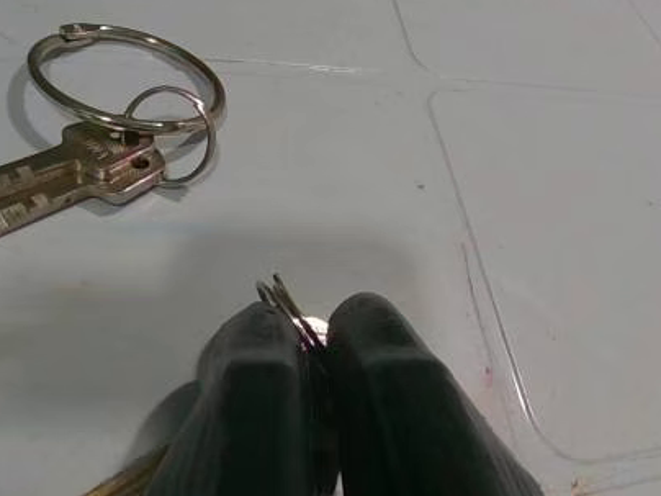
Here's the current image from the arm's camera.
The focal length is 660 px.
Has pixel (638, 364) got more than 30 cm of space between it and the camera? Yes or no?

No.

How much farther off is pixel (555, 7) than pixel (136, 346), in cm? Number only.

14.3

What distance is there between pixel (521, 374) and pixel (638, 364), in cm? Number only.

3.1

